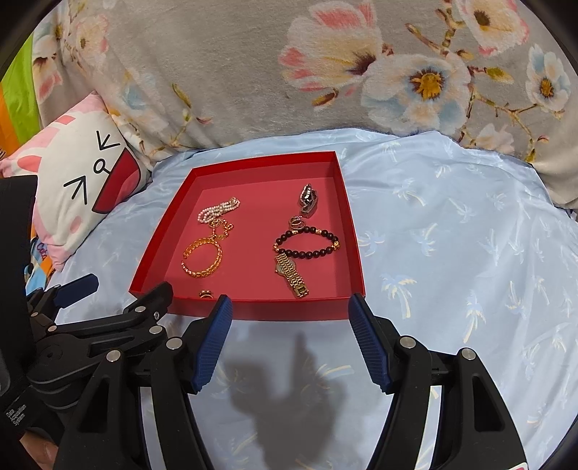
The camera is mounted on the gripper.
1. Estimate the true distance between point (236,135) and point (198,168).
Roughly 150 millimeters.
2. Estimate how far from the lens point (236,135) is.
Roughly 444 millimeters.
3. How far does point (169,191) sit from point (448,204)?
Roughly 486 millimeters.
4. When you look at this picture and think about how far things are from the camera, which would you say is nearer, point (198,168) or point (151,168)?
Point (198,168).
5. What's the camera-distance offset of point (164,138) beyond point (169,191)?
Roughly 69 millimeters.
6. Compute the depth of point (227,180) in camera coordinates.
Roughly 365 millimeters.
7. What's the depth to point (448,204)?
Roughly 270 millimeters.
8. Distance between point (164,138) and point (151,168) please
Roughly 114 millimeters.
